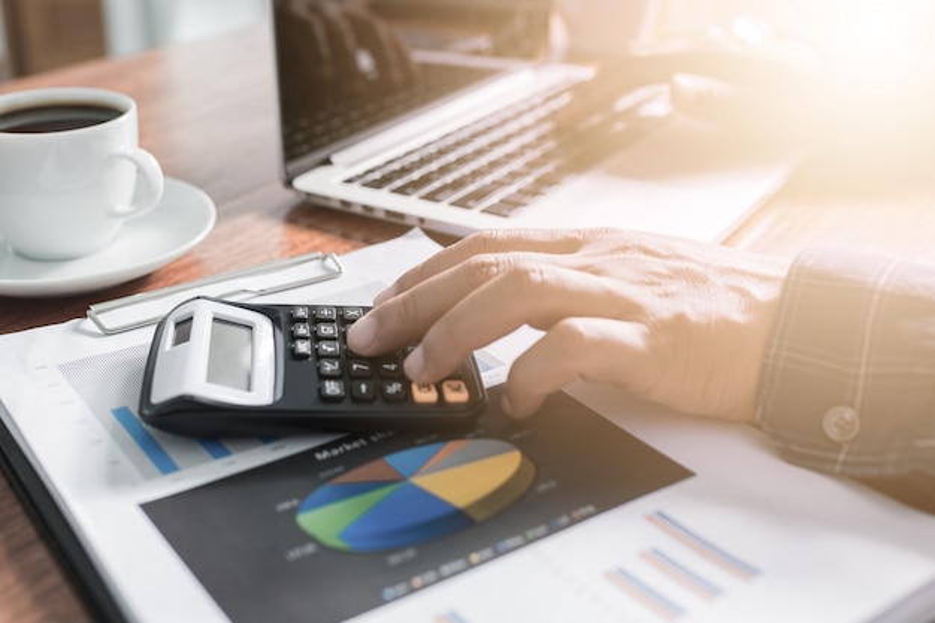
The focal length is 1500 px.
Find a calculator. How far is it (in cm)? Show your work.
Position in the image: (289, 375)
Endpoints: (148, 360), (486, 396)
Apparent size = √((486 − 148)² + (396 − 360)²) = 340 px
True size ≈ 13.6 cm
Distance = focal length × true size / apparent size = 1500 × 13.6 / 340 = 60.0 cm
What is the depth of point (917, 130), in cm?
96.9
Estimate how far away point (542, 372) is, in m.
0.596
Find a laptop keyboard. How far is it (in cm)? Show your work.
Position in the image: (517, 153)
Endpoints: (347, 180), (666, 108)
Apparent size = √((666 − 347)² + (180 − 108)²) = 327 px
True size ≈ 19.9 cm
Distance = focal length × true size / apparent size = 1500 × 19.9 / 327 = 91.3 cm
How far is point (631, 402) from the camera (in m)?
0.625
